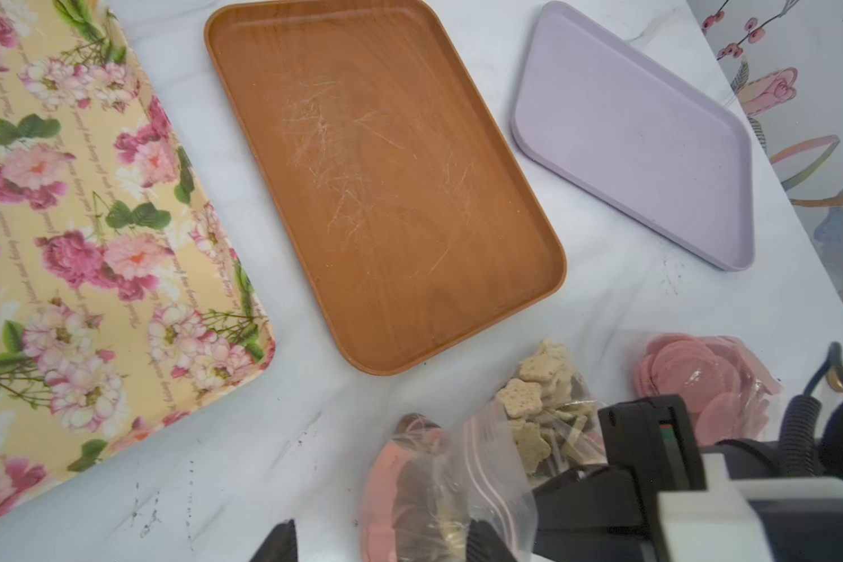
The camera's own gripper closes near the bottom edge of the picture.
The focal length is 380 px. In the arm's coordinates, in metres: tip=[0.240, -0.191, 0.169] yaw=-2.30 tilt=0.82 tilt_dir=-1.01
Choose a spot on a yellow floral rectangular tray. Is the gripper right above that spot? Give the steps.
Yellow floral rectangular tray: pixel (24, 235)
Going straight down, the gripper lands at: (316, 493)
Error right in the picture ~ -0.180 m
Error up in the picture ~ 0.140 m
Picture right, in the arm's axes = (cos(yaw), sin(yaw)) = (cos(-2.30), sin(-2.30)) = (-0.666, -0.746)
Picture up, in the arm's axes = (-sin(yaw), cos(yaw)) = (0.746, -0.666)
Move = error right * picture right + error up * picture up = -0.180 * (-0.666, -0.746) + 0.140 * (0.746, -0.666) = (0.224, 0.041) m
Target = tip + move = (0.240, -0.191) + (0.224, 0.041) = (0.464, -0.150) m
Length of the move = sqrt(0.224**2 + 0.041**2) = 0.228 m
Lined up (within 0.02 m)? 0.228 >= 0.02, so no
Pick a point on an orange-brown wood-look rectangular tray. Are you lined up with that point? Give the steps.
Orange-brown wood-look rectangular tray: pixel (376, 175)
Going straight down, the gripper lands at: (316, 493)
Error right in the picture ~ 0.037 m
Error up in the picture ~ 0.225 m
Picture right, in the arm's axes = (cos(yaw), sin(yaw)) = (cos(-2.30), sin(-2.30)) = (-0.666, -0.746)
Picture up, in the arm's axes = (-sin(yaw), cos(yaw)) = (0.746, -0.666)
Move = error right * picture right + error up * picture up = 0.037 * (-0.666, -0.746) + 0.225 * (0.746, -0.666) = (0.143, -0.177) m
Target = tip + move = (0.240, -0.191) + (0.143, -0.177) = (0.383, -0.368) m
Length of the move = sqrt(0.143**2 + (-0.177)**2) = 0.228 m
Lined up (within 0.02 m)? 0.228 >= 0.02, so no
